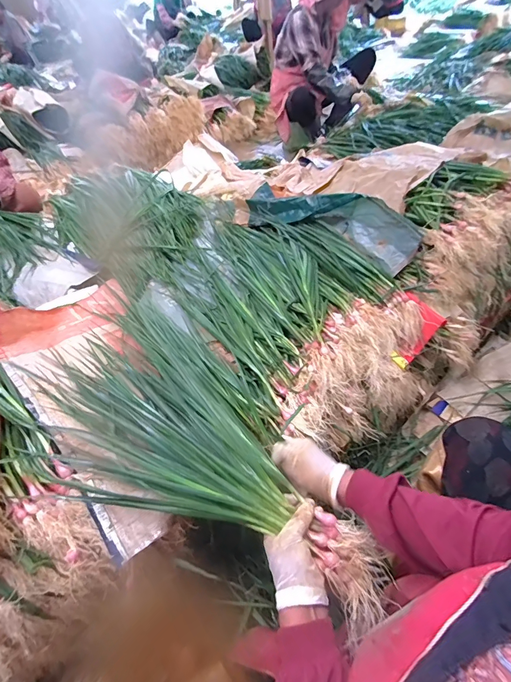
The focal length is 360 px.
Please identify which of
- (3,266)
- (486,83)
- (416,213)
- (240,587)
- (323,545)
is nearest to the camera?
(323,545)

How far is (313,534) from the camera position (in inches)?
18.32

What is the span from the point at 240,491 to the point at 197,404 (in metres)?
0.160

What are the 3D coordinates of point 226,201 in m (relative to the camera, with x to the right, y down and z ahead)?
(-0.091, -0.434, 1.119)

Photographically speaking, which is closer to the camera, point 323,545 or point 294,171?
point 323,545

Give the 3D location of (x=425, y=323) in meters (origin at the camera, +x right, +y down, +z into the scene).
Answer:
(0.407, -0.041, 0.864)

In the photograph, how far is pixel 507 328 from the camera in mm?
1161

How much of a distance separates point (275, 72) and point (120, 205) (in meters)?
1.641

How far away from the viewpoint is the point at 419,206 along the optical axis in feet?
3.036

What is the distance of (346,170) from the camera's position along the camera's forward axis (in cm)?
108.3

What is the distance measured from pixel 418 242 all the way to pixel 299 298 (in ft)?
1.127

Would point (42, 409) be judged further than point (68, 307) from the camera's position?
No

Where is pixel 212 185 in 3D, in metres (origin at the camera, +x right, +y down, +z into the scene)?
(-0.138, -0.493, 1.145)

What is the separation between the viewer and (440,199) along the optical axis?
36.18 inches

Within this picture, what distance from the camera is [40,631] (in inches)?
20.77

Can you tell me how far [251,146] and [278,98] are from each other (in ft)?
1.472

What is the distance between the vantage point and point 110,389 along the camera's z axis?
0.620 metres

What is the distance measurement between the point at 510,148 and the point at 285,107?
1.232 metres

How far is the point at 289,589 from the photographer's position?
1.365ft

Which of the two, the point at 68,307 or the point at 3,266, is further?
the point at 3,266

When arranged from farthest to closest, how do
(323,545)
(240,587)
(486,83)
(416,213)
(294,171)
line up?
(486,83) → (294,171) → (416,213) → (240,587) → (323,545)

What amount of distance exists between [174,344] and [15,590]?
1.415 ft

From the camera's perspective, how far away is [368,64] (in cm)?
212.7
